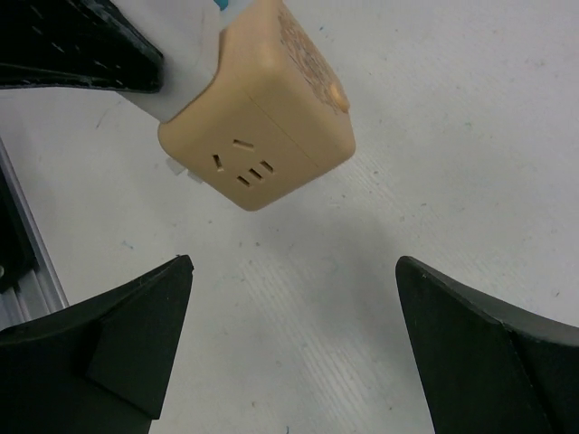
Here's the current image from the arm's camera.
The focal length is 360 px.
What's the range from the camera to pixel (364, 158), in millimetres?
Answer: ~285 millimeters
What's the range from the camera to pixel (46, 339), in millimetres?
Answer: ~65 millimeters
What's the range from the camera to pixel (99, 182), in millimetres?
Answer: ~360 millimeters
What's the range from the camera to pixel (466, 241), in millimetres?
Answer: ~250 millimeters
